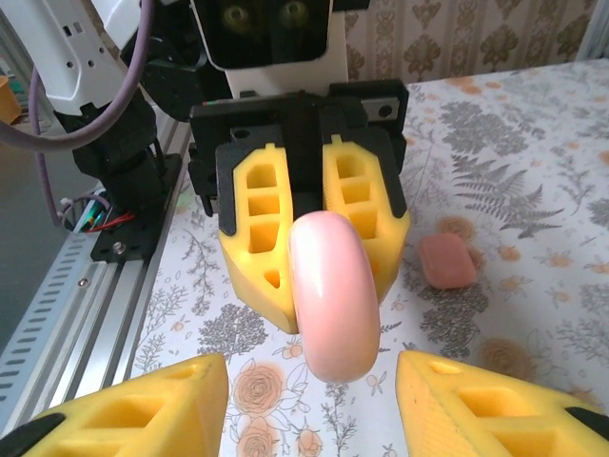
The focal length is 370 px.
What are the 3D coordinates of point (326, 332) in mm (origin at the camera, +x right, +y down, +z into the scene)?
(5, 25, 91)

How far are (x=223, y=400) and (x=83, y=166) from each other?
1.301 ft

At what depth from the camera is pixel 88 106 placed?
0.353 m

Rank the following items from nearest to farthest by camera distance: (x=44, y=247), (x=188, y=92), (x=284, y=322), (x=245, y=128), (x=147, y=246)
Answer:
1. (x=284, y=322)
2. (x=245, y=128)
3. (x=188, y=92)
4. (x=147, y=246)
5. (x=44, y=247)

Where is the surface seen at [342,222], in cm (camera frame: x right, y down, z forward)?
(0.9, -0.2, 10.2)

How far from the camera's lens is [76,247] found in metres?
0.437

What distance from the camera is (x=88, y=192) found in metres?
0.516

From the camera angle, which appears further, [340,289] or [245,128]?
[245,128]

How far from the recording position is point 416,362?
0.268ft

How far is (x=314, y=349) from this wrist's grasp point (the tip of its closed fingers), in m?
0.005

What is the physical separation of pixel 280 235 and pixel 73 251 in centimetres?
40.9

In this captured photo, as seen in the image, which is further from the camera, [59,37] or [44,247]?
[44,247]

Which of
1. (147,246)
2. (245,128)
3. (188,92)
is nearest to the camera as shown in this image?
(245,128)

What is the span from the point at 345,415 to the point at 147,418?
0.233 m

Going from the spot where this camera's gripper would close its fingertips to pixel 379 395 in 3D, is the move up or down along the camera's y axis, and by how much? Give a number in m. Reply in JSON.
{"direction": "down", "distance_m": 0.092}

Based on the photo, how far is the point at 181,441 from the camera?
6.4 cm

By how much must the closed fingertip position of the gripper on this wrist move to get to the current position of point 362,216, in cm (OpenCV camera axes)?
(1.8, -4.0, 3.5)

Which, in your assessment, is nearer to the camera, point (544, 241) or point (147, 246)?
point (544, 241)

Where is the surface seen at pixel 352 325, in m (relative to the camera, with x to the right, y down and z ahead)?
(0.011, 0.024, 0.090)

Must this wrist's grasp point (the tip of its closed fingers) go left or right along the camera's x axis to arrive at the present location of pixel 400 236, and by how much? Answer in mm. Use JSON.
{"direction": "right", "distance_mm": 30}

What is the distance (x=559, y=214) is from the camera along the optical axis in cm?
39.1

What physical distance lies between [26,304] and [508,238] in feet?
1.653

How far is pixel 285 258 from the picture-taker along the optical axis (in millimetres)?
119

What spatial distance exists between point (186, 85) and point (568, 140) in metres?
0.484

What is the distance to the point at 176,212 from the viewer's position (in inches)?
18.26

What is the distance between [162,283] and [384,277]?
319mm

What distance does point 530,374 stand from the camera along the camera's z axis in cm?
27.9
